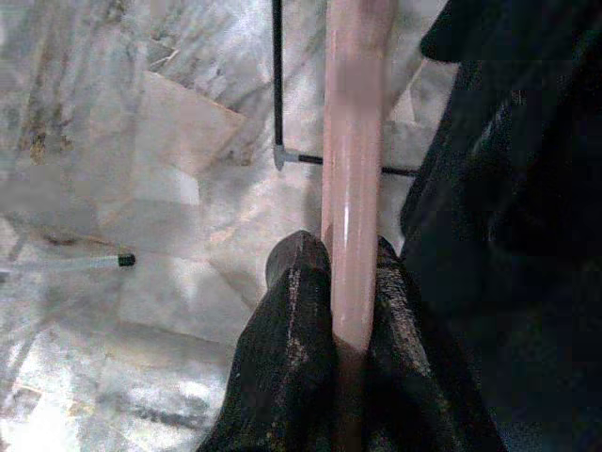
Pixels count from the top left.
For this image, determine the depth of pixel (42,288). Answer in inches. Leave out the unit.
32.1
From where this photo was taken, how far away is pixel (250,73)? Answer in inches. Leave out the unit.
39.6
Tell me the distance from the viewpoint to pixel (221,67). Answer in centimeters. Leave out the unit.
101.7
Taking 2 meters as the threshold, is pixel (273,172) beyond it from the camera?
no
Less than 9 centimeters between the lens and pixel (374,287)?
yes
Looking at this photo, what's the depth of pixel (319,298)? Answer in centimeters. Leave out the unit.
6.6
